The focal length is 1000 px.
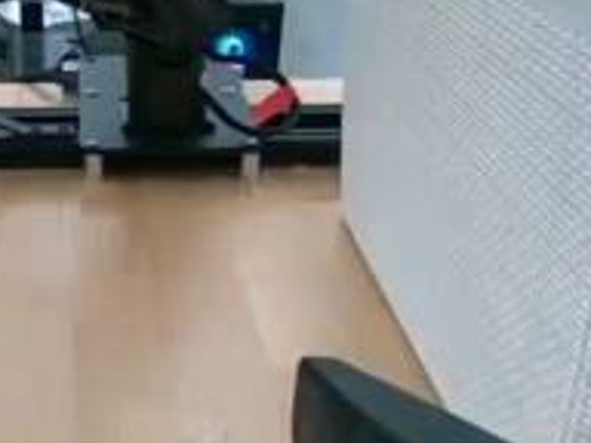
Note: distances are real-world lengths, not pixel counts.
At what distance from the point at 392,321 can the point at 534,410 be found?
0.169 metres

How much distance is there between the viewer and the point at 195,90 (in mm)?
704

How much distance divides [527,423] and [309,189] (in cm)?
32.7

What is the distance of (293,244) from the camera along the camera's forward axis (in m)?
0.614

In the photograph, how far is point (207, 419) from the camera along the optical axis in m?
0.447

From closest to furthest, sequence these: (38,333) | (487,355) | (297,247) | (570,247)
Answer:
1. (570,247)
2. (487,355)
3. (38,333)
4. (297,247)

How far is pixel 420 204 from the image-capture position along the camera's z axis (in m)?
0.490

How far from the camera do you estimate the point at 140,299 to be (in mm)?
537

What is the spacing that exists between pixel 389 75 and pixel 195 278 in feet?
0.494

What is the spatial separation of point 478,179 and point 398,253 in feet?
0.392

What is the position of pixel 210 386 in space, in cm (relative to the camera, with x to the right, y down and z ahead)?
(-4.0, 7.7, 47.2)

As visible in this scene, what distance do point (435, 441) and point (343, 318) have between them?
0.454 m

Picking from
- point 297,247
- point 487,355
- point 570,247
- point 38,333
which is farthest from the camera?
point 297,247

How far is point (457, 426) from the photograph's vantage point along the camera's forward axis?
0.300 feet

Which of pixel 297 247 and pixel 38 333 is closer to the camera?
pixel 38 333

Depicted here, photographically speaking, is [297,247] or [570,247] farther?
[297,247]

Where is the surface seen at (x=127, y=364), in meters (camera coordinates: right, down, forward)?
(-0.081, 0.069, 0.480)

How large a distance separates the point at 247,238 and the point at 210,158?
0.348 ft

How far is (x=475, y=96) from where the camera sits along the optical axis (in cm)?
41.2

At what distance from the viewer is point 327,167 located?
0.729 meters

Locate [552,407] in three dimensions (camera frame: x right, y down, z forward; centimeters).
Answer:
(8.1, 6.2, 36.2)

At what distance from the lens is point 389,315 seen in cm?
54.8
